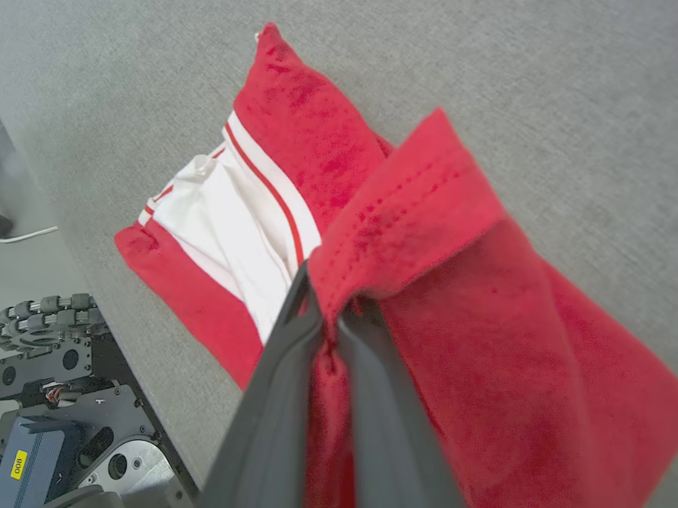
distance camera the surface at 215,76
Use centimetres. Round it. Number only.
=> 25
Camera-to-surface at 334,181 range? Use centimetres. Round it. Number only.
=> 19
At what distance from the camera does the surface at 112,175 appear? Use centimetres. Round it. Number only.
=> 26
